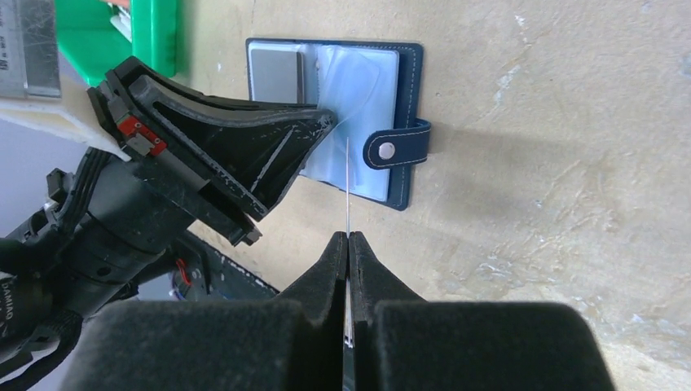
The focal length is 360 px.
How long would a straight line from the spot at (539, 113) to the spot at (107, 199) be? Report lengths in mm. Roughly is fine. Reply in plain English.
~213 millimeters
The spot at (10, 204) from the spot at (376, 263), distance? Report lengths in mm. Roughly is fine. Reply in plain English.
About 769 millimeters apart.
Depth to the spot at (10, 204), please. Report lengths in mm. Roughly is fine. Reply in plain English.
Looks like 597 millimeters.
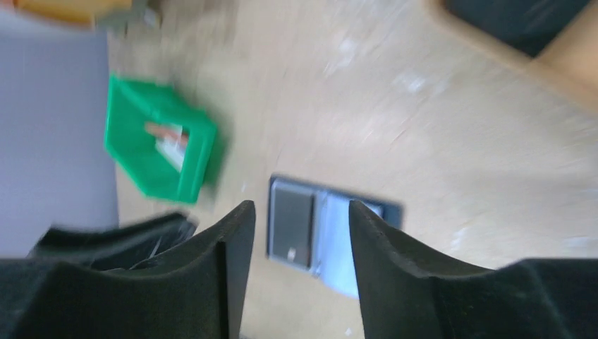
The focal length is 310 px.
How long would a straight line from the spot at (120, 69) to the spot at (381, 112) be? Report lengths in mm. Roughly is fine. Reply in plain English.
~540 millimeters
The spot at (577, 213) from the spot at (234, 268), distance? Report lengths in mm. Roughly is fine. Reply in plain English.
About 228 millimeters apart.
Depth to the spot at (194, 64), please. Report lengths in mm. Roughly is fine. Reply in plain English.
Looks like 436 millimeters.
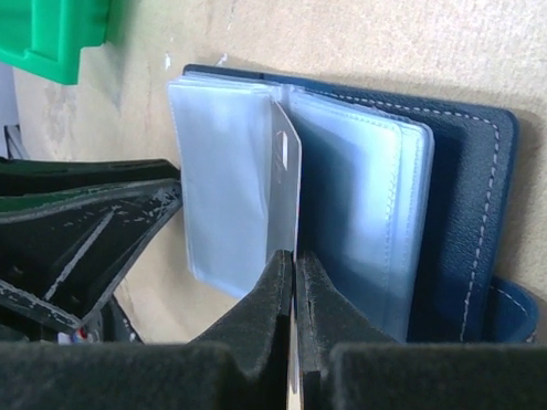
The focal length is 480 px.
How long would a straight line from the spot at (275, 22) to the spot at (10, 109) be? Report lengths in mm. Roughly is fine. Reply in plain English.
~609 millimeters
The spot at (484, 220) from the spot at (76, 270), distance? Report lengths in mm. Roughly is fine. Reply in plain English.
About 183 millimeters apart.
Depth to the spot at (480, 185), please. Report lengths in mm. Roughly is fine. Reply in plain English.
Looks like 112 millimeters.
